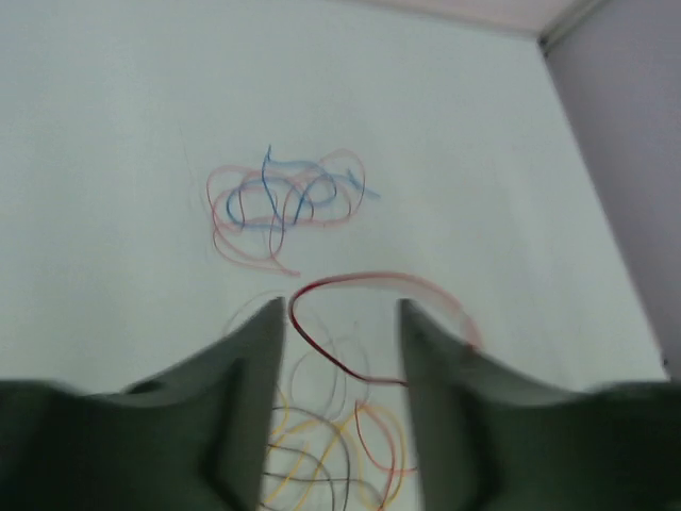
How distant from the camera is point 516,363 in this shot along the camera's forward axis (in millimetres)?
530

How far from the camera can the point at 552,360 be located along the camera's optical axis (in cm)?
55.9

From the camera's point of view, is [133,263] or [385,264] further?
[385,264]

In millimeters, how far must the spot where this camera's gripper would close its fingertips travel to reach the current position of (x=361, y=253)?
333

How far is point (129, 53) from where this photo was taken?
17.13 inches

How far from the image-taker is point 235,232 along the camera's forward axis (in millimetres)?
426

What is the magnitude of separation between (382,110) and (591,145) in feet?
1.589

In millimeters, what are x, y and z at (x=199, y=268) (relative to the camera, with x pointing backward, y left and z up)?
(-400, 139, -10)

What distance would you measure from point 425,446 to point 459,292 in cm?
44.1

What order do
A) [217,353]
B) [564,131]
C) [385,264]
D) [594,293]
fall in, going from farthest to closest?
[564,131] → [594,293] → [385,264] → [217,353]

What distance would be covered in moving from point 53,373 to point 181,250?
0.143 metres

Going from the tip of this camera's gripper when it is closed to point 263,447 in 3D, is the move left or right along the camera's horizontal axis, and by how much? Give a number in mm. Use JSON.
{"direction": "left", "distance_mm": 20}

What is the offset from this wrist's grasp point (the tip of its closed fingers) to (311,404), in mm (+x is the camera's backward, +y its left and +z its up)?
(-257, 30, -124)

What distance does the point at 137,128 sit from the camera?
1.363ft

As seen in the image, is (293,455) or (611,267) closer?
(293,455)

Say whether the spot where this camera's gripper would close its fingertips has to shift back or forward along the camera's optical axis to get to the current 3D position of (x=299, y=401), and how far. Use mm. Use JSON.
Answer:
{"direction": "forward", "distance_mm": 253}

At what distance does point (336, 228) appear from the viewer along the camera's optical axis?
47.8cm

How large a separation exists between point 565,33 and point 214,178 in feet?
2.516

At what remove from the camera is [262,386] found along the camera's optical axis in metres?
0.109

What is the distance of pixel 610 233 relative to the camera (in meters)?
0.702

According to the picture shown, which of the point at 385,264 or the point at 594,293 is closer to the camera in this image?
the point at 385,264

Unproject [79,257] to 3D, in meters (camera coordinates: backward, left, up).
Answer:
(-0.360, 0.231, 0.002)

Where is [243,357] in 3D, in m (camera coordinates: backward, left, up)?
(-0.092, 0.022, -0.022)

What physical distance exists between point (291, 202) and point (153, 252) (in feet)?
0.499

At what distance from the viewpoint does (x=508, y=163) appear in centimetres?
64.1

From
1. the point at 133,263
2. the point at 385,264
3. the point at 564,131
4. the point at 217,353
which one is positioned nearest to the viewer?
the point at 217,353

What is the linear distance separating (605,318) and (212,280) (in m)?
0.581
